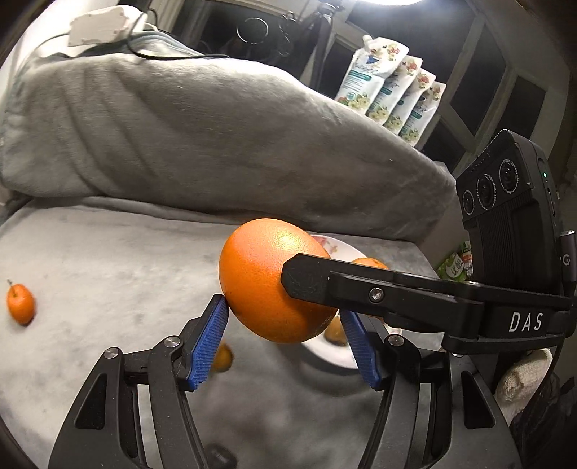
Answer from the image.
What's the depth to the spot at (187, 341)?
7.5 cm.

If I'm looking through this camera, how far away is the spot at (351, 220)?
37.1 cm.

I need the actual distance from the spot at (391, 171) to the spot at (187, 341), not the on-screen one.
35.1 cm.

